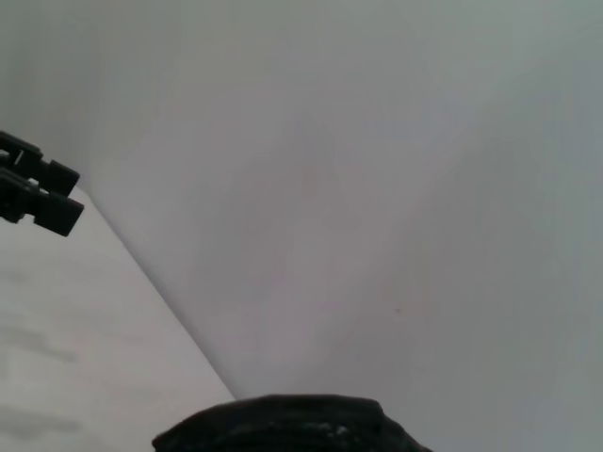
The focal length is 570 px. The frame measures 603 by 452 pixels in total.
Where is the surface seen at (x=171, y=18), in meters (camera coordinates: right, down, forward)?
(-0.156, -0.241, 0.661)

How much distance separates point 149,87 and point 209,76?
10.7cm

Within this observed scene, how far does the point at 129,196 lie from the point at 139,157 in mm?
47

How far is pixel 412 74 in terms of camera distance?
448mm

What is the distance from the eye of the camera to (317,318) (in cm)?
47.7

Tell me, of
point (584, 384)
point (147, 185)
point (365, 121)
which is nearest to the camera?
point (584, 384)

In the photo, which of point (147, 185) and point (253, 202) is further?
point (147, 185)

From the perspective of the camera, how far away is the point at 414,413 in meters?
0.413

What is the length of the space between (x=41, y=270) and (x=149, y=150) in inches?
7.64

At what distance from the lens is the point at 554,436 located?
353mm

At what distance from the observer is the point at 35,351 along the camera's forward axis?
0.431 metres

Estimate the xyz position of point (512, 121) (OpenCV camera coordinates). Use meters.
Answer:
(0.139, -0.073, 0.392)

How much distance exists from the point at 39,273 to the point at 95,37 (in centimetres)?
38.4

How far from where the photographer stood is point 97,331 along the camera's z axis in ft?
1.616

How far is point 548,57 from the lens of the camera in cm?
38.0

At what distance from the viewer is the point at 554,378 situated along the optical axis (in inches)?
14.05

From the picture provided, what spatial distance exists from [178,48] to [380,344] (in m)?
0.411

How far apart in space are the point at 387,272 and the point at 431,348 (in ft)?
0.217

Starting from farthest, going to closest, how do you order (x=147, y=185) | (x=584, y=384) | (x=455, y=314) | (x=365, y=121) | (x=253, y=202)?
(x=147, y=185) → (x=253, y=202) → (x=365, y=121) → (x=455, y=314) → (x=584, y=384)

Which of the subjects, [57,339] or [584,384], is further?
[57,339]

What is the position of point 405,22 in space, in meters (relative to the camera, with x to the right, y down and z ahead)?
(0.077, -0.163, 0.456)

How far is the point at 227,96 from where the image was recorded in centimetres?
58.4

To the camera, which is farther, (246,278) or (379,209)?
(246,278)
